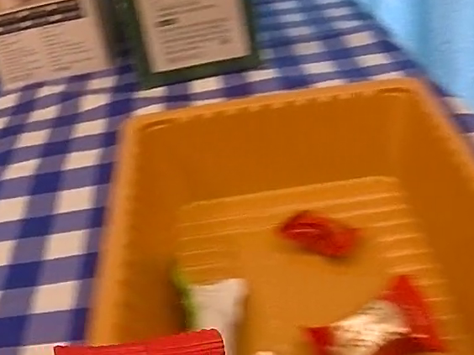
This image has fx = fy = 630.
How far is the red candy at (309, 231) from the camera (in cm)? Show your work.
Physical size ≈ 4.9 cm
Opposite edges: (282, 222), (356, 247)
Size in the image = √((356 − 282)² + (247 − 222)²) = 78 px
Distance = focal length × physical size / size in the image = 630 × 4.9 / 78 = 39.6 cm
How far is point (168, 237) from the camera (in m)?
0.410
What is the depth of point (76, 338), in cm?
38.5
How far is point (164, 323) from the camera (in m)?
0.344
